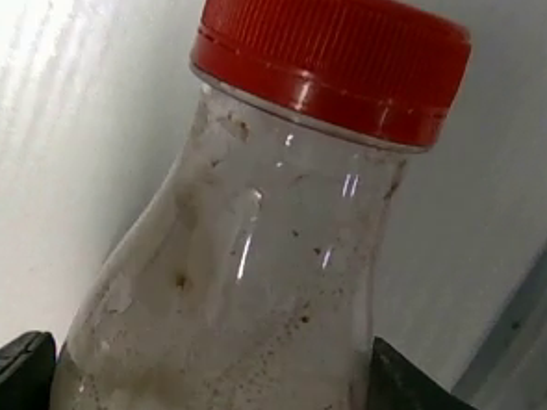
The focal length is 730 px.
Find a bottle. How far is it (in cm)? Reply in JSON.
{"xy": [208, 397], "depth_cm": 11.4}
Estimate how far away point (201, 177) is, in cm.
11.3
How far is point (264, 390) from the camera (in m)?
0.115
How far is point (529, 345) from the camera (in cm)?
18.5
